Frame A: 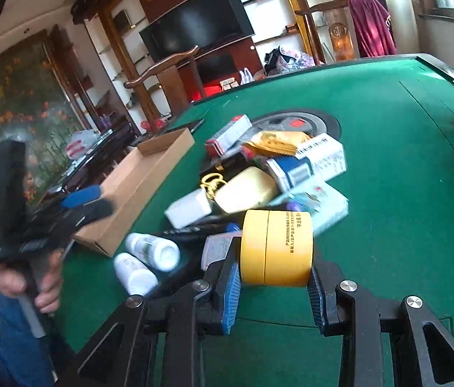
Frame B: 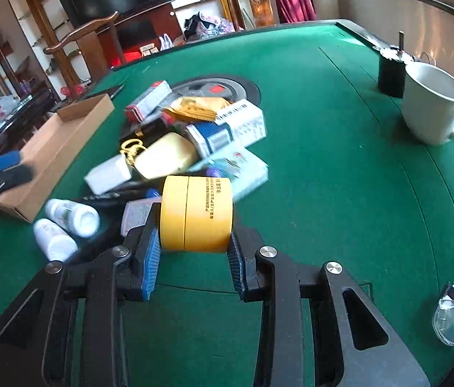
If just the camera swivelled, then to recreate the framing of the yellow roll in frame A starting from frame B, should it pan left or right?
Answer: left
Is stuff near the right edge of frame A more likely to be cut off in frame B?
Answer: no
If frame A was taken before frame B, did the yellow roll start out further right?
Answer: yes
